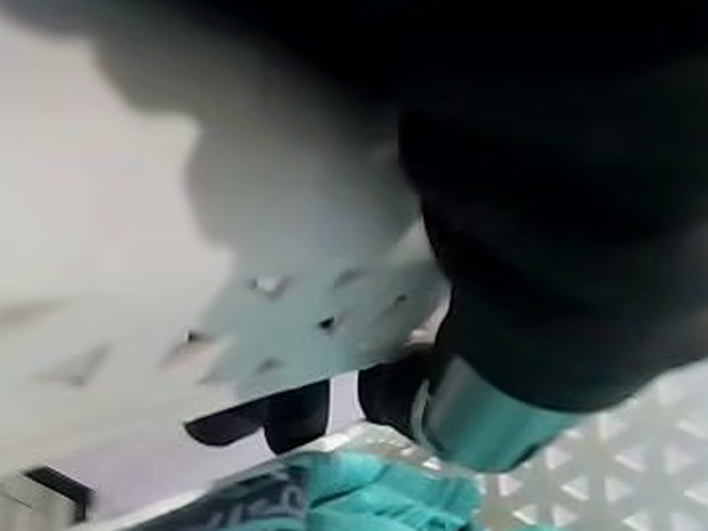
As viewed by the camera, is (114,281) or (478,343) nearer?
(114,281)

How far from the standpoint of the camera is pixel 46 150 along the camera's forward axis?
0.173 feet

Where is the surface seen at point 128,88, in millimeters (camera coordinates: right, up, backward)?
(-21, 16, -56)

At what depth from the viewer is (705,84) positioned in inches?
2.16

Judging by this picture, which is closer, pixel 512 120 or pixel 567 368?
pixel 512 120

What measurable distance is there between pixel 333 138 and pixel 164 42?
0.079 feet

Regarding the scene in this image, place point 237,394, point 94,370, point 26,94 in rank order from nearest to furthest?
1. point 26,94
2. point 94,370
3. point 237,394

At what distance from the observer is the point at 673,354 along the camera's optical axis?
78mm

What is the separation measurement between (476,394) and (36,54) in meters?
0.073

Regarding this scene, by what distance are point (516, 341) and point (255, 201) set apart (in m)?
0.038

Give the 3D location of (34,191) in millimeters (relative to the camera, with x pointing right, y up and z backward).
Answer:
(-28, 7, -54)

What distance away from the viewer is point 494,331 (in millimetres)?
84

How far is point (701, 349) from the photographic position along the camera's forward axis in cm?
7.7

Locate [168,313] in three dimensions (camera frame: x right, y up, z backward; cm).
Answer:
(-2.3, -0.6, -7.4)

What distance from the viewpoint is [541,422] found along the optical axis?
94 millimetres

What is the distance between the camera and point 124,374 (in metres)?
0.076

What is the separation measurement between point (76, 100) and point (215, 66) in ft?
0.048

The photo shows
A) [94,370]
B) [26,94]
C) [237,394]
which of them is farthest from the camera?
[237,394]

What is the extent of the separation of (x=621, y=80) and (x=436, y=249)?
0.032m

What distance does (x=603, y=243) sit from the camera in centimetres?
6.7

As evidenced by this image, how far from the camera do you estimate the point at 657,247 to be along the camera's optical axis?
0.217 ft

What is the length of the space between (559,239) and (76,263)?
0.050m
